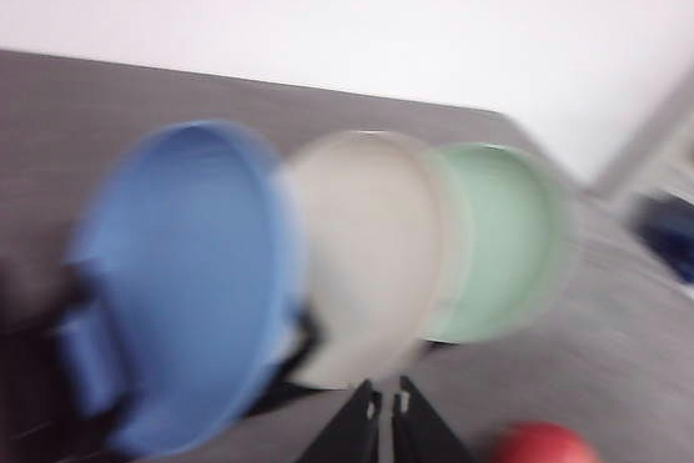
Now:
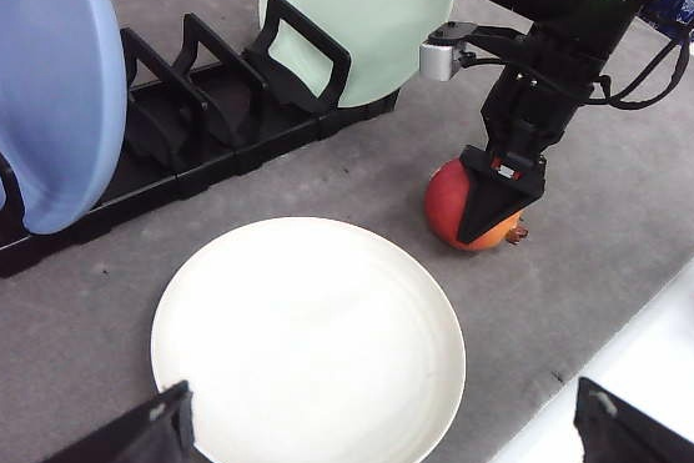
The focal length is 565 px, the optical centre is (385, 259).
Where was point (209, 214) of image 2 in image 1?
[282, 432]
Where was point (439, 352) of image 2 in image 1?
out of view
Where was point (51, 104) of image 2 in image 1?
[181, 314]
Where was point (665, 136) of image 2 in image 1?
out of view
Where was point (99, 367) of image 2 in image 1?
out of view
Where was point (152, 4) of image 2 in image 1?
hidden
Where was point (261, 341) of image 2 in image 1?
out of view
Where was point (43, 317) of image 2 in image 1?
out of view
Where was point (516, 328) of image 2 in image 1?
out of view
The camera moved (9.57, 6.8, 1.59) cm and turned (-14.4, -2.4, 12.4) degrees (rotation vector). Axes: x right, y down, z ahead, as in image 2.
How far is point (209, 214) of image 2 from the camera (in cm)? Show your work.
Match in image 1: (282, 432)
Lens distortion: small
With the camera's turn undone = (282, 432) rotated by (14.4, 2.4, -12.4) degrees = (333, 300)
Shift in x = 333 - 209 = 124 px
Pixels from centre = 333 - 385 = -52 px
Depth = (focal length * move right - pixels from centre * move ahead) / shift = (565 * 9.57 - (-52) * 1.59) / 124 = (5407.05 - (-82.68)) / 124 = 5489.73 / 124 = 44.3 cm
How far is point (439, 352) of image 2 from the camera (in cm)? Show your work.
Match in image 1: out of view, so can't triangulate
Depth by eye ≈ 40.2 cm
